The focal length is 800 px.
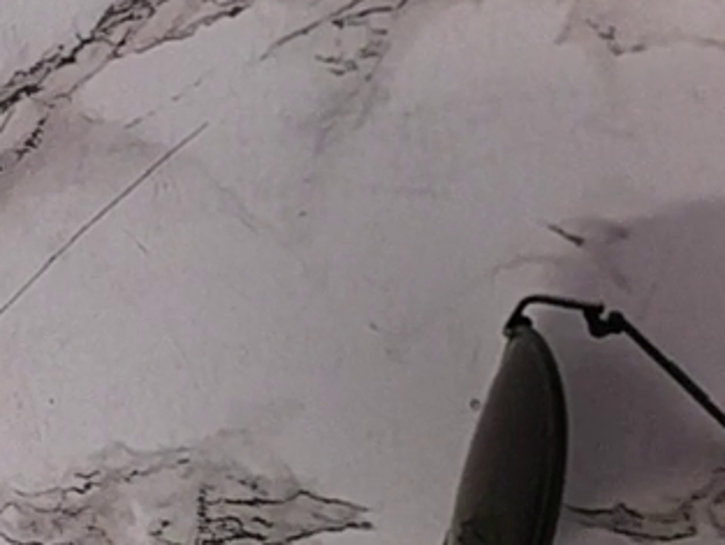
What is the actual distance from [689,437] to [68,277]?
13.7 cm

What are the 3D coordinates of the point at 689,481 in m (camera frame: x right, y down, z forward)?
(0.056, 0.036, 0.126)

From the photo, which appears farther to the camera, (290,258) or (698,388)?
(290,258)

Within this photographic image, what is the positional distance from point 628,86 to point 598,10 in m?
0.016

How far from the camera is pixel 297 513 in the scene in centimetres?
15.4

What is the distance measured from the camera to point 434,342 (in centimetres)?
14.5

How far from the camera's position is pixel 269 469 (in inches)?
6.16

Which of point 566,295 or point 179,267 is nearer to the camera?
point 566,295

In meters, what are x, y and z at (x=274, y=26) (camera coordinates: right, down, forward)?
(-0.019, -0.051, 0.161)

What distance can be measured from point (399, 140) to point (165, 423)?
0.253 feet

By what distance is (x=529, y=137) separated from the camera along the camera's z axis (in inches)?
5.50

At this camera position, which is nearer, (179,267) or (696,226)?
(696,226)

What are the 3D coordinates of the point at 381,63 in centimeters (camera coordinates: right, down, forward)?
(0.3, -4.0, 15.1)

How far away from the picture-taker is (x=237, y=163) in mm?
162

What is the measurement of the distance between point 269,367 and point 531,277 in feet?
0.180

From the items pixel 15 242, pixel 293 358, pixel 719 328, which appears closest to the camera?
pixel 719 328

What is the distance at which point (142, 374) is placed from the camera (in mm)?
169

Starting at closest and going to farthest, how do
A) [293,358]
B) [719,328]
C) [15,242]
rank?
[719,328] < [293,358] < [15,242]

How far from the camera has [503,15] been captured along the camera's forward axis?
142 millimetres

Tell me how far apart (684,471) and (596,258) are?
40 millimetres

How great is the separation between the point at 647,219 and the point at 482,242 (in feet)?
0.097

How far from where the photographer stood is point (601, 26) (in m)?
0.135

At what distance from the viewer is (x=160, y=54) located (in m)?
0.171
